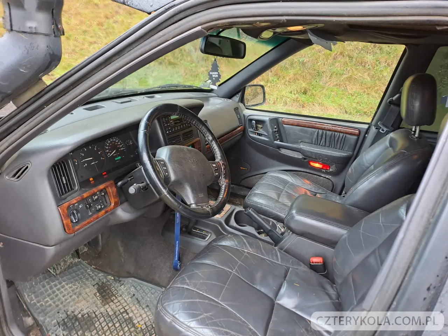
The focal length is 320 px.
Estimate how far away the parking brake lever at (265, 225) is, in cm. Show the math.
Endpoints: (248, 208), (280, 242)
Real size ≈ 20.6 cm
Size in the image = √((280 − 248)² + (242 − 208)²) = 47 px
Distance from the camera = focal length × real size / size in the image = 320 × 20.6 / 47 = 140.3 cm
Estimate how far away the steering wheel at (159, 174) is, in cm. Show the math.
Endpoints: (156, 105), (211, 217)
Real size ≈ 40.3 cm
Size in the image = √((211 − 156)² + (217 − 105)²) = 125 px
Distance from the camera = focal length × real size / size in the image = 320 × 40.3 / 125 = 103.2 cm
